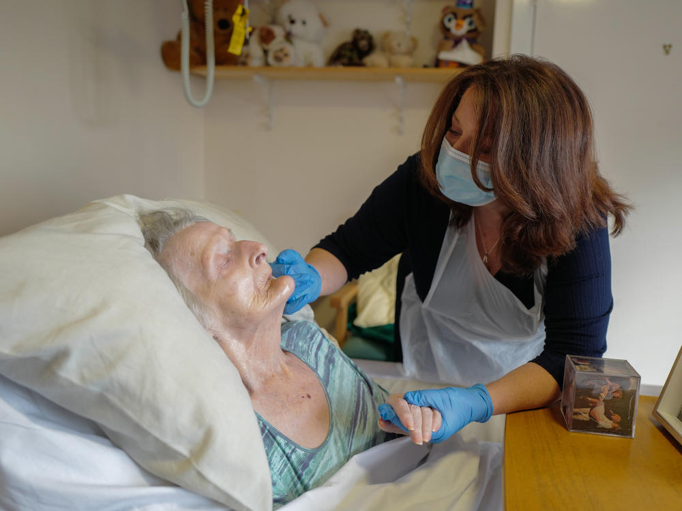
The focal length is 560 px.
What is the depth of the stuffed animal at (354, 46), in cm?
283.8
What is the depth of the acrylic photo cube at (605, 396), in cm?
95.6
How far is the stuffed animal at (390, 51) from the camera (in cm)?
277.5
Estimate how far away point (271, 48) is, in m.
2.795
